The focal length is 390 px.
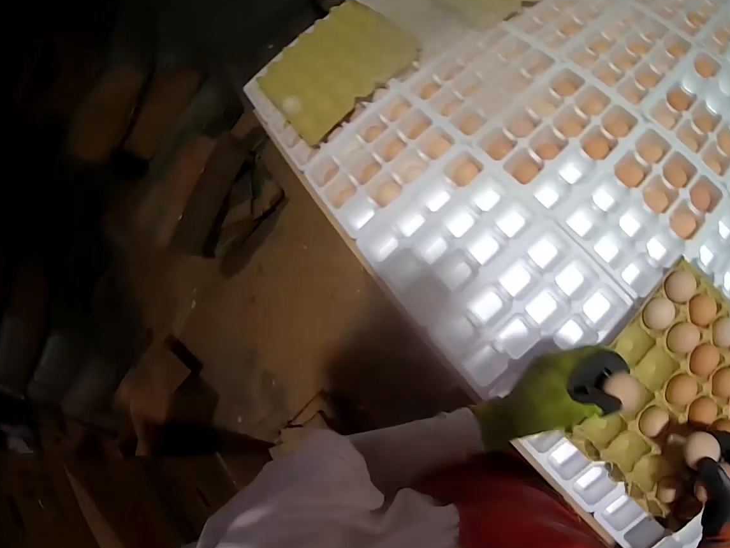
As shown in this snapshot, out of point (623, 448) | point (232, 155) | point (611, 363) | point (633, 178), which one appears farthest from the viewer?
point (232, 155)

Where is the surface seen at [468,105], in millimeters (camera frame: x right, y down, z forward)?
(173, -288, 609)

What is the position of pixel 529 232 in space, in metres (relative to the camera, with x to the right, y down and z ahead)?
(0.242, -0.058, 0.539)

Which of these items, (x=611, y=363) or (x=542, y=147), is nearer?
(x=611, y=363)

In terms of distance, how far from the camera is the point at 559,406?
32.6 cm

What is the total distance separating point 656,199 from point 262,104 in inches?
32.01

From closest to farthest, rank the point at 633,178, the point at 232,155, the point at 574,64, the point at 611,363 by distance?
1. the point at 611,363
2. the point at 633,178
3. the point at 574,64
4. the point at 232,155

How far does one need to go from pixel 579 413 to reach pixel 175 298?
6.957ft

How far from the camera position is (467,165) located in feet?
1.92

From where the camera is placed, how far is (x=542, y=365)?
0.36 m

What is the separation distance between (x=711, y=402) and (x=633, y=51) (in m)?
0.60

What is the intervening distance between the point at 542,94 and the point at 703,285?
40.8cm

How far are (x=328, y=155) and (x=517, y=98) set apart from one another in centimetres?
35.4

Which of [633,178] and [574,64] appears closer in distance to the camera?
[633,178]

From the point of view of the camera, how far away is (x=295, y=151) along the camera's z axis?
0.74 m

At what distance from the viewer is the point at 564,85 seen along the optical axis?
0.57 metres

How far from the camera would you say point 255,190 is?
1614mm

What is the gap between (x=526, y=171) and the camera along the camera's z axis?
54.6 centimetres

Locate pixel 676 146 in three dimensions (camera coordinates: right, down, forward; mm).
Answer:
(476, -183, 436)

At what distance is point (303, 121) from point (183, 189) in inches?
30.38

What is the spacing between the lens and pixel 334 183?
0.68 metres

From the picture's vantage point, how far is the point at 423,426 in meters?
0.37

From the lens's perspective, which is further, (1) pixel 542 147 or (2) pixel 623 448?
(1) pixel 542 147
